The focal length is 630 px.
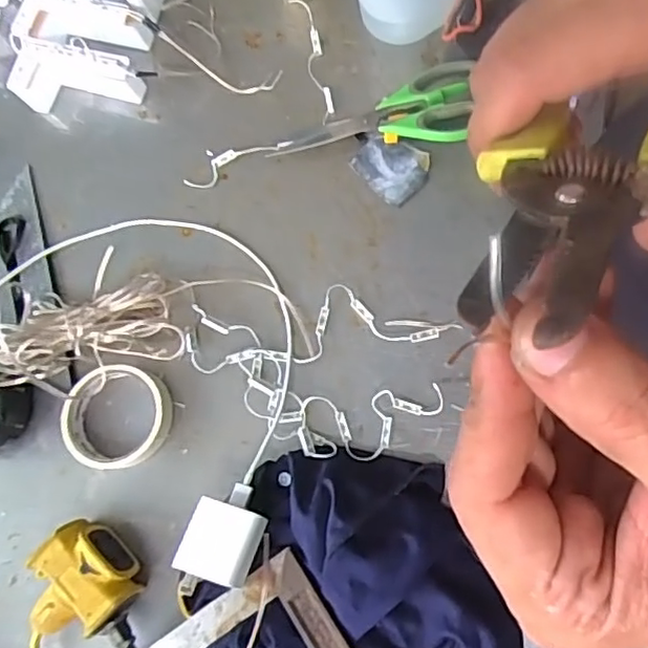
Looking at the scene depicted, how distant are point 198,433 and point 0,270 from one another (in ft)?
0.87

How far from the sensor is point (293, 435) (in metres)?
0.58

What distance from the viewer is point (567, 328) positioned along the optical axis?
0.12m

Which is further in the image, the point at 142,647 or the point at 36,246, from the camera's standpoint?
the point at 36,246

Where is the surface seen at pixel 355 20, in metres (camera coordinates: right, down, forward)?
(0.036, -0.335, 0.677)

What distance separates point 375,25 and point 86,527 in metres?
0.54

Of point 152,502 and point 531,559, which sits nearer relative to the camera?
point 531,559

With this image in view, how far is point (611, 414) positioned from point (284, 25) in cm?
65.1

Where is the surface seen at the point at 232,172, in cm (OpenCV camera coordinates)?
(-9.0, -15.3, 64.3)

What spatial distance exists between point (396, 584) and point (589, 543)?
1.269 ft

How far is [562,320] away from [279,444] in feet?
1.57

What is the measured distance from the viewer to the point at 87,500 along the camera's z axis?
609 millimetres

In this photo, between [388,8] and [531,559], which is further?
[388,8]

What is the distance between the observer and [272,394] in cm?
58.6

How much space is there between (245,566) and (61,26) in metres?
0.58

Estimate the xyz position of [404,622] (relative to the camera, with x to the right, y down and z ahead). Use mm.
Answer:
(65, 233, 503)

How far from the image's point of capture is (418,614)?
0.51 m

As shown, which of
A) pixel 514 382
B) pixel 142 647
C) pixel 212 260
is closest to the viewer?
pixel 514 382

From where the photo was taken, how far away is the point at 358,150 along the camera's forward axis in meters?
0.62

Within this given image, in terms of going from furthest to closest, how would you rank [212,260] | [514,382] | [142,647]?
[212,260] > [142,647] > [514,382]

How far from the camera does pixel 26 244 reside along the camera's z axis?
67.0 cm

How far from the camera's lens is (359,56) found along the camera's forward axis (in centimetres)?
65.4

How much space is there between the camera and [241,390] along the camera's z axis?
0.60 meters
